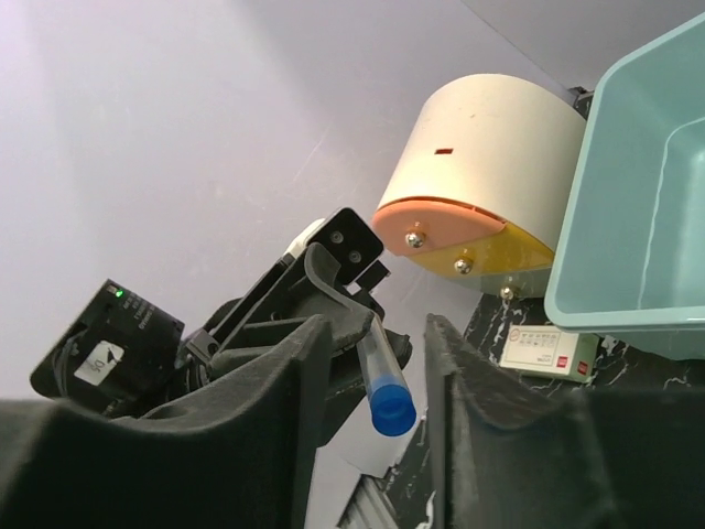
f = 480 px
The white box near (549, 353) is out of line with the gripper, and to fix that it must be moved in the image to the left.
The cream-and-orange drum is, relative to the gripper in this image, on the right.
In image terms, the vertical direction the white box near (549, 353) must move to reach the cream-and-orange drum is up.
